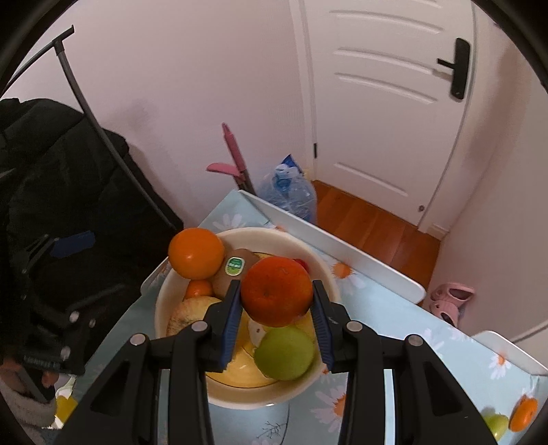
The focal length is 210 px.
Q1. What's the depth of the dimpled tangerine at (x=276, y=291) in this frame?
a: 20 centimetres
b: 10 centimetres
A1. b

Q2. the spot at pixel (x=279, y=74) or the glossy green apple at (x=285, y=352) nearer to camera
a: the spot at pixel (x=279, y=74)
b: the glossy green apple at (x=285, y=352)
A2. b

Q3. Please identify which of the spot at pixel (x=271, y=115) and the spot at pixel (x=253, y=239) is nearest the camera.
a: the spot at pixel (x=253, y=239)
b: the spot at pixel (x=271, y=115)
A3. a

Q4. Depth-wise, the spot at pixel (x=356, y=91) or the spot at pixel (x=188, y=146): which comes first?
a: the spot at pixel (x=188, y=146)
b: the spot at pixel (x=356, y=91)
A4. a

